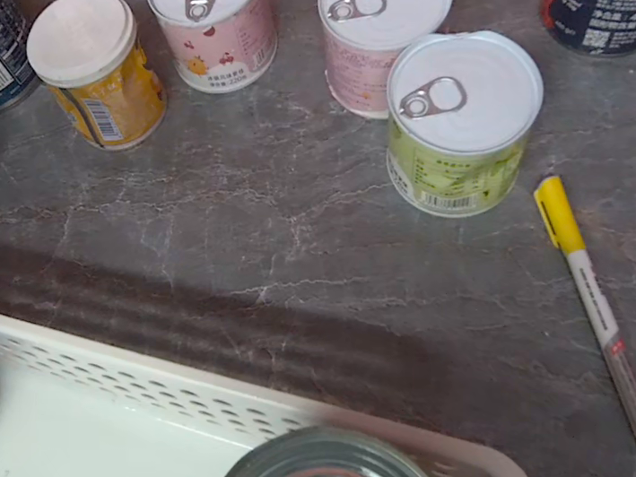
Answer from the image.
Is the width of the green can at (x=465, y=88) above 1 inch?
Answer: yep
Quick check: how far is the green can at (x=465, y=88) from the yellow can at (x=82, y=43)? In inches, please.
Answer: roughly 8.5 inches
